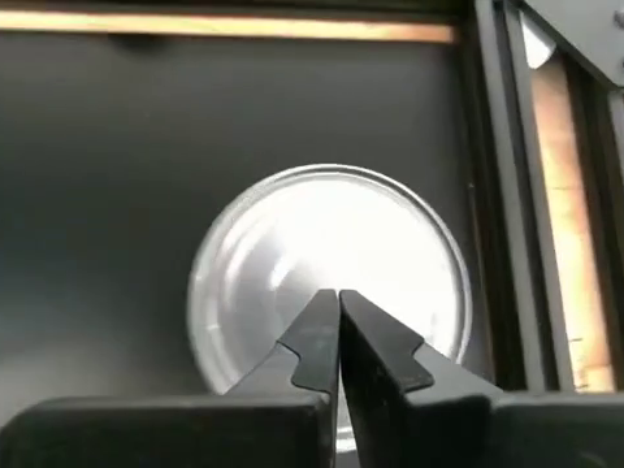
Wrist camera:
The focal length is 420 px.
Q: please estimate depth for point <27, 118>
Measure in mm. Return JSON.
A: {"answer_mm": 168}
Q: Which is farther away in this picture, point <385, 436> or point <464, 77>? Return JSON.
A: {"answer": "point <464, 77>"}
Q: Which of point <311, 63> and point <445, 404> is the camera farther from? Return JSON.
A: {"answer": "point <311, 63>"}
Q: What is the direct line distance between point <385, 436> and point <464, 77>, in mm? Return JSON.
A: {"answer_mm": 182}
